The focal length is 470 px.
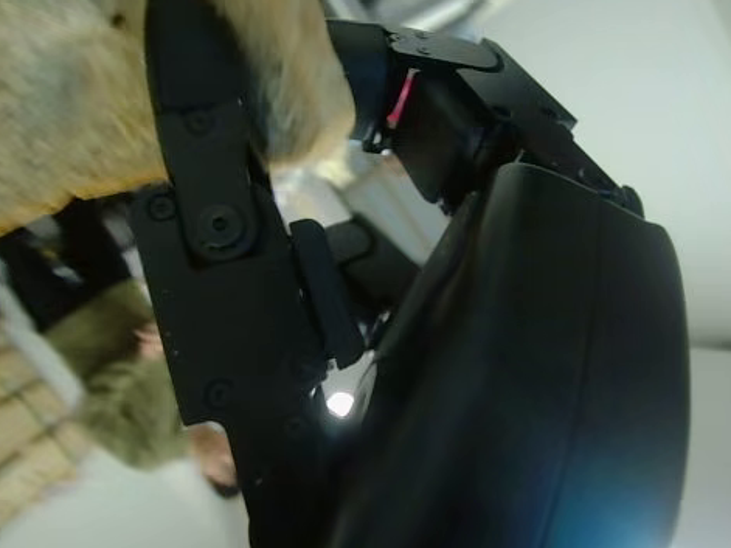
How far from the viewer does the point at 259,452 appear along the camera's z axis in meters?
0.07

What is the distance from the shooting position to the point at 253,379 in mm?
71

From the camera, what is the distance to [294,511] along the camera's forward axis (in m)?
0.07

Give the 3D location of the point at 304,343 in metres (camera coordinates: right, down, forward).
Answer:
(-0.009, 0.011, 0.073)

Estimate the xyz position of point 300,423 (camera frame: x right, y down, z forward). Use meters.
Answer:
(-0.010, 0.022, 0.070)

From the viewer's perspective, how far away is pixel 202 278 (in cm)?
7.4

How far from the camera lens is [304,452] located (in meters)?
0.07

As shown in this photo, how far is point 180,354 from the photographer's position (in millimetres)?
71

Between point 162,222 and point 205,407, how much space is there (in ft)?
0.10

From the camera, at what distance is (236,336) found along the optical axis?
0.07 m

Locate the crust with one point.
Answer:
(19, 59)

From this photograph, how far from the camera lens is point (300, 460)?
6.9 centimetres
